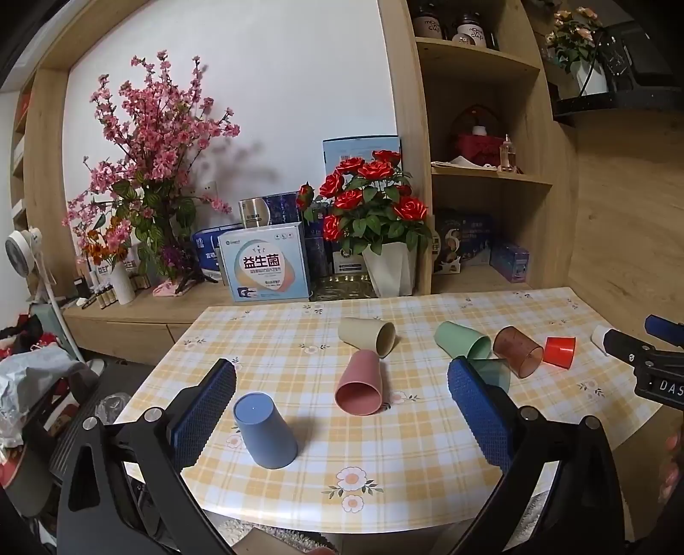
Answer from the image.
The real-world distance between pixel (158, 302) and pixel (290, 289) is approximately 0.622 m.
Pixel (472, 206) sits 0.928 m from the camera.
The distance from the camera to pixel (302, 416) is 0.381 m.
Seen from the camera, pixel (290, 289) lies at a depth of 0.834 m.
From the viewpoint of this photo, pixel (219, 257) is 0.980 m away.
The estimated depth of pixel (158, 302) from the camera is 0.925 m.
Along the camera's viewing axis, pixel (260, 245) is 0.778 m out.
